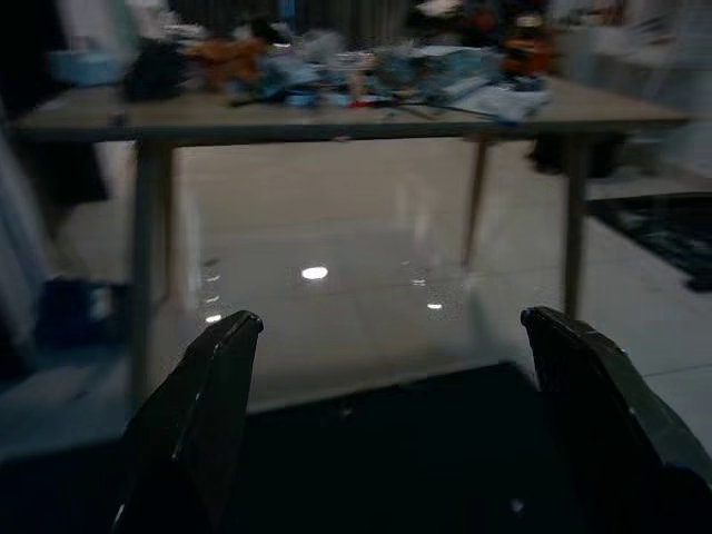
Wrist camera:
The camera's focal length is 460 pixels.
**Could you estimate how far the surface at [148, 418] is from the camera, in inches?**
2.8in

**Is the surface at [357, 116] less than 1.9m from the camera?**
yep

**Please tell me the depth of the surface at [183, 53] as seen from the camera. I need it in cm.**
87.0cm

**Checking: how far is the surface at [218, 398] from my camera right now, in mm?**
80mm

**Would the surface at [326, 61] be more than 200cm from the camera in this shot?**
nope

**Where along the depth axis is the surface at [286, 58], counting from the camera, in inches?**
33.4in

